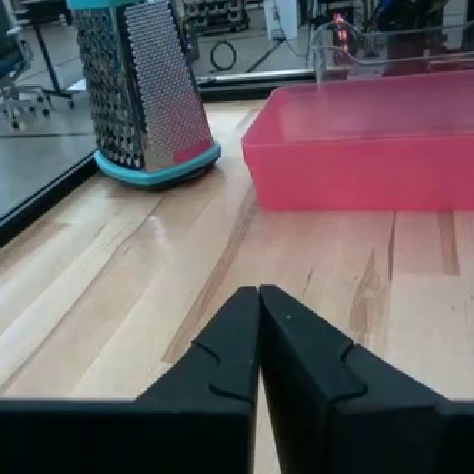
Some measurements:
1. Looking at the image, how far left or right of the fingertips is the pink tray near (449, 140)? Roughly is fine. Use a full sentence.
The sideways correction needed to align the end effector with the pink tray is 162 mm to the right.
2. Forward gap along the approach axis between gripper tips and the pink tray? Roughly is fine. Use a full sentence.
In the pointing direction, the distance still to close between the jaws and the pink tray is 246 mm.
